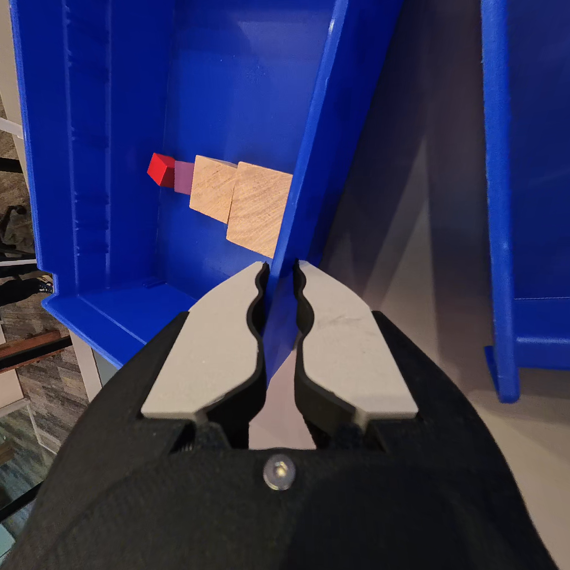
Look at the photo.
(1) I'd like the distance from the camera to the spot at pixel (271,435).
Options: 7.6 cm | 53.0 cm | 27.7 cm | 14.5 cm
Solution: 27.7 cm
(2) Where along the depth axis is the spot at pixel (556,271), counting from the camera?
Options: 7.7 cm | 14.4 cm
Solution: 14.4 cm
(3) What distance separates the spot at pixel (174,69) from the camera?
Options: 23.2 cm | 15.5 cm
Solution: 23.2 cm
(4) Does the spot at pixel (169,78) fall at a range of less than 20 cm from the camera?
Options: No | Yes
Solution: No
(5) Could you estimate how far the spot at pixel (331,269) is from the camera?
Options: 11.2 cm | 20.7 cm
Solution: 20.7 cm
